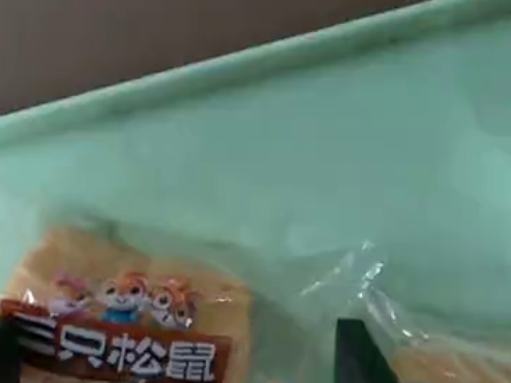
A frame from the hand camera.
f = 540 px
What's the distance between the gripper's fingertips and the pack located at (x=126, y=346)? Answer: The gap is 0.019 m.
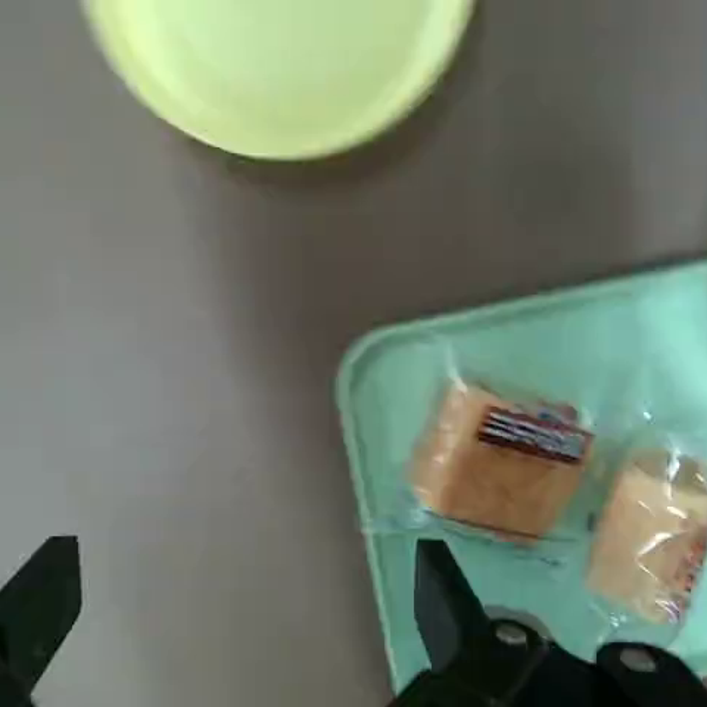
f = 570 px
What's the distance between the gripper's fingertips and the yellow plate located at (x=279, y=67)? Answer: The gap is 0.243 m.
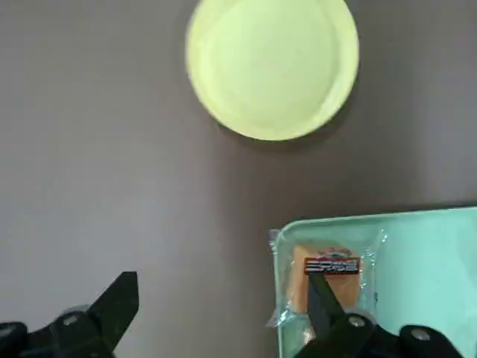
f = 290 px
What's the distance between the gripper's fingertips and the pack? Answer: The gap is 0.211 m.
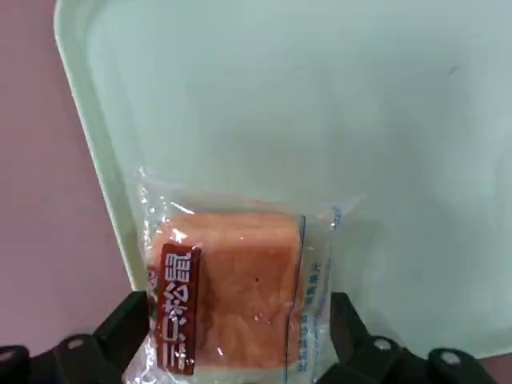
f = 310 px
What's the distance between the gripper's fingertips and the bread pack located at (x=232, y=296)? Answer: The gap is 0.013 m.
